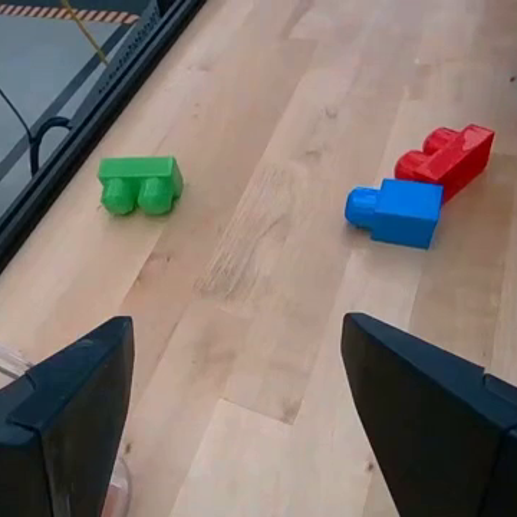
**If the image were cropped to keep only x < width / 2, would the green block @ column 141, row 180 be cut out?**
no

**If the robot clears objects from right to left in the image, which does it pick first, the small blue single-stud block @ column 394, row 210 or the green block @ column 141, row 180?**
the small blue single-stud block

